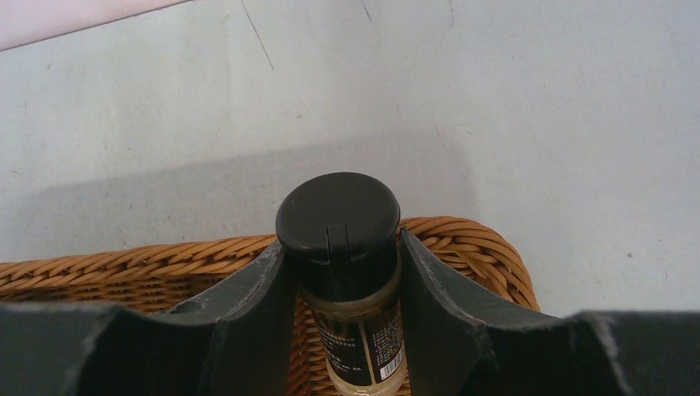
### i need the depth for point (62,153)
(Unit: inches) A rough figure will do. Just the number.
11

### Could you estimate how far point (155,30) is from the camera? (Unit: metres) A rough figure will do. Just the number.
0.28

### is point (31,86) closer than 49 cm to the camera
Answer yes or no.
Yes

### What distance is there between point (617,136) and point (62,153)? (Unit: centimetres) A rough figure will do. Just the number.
40

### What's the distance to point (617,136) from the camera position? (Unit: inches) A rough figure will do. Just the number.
8

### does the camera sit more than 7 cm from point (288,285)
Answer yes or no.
Yes

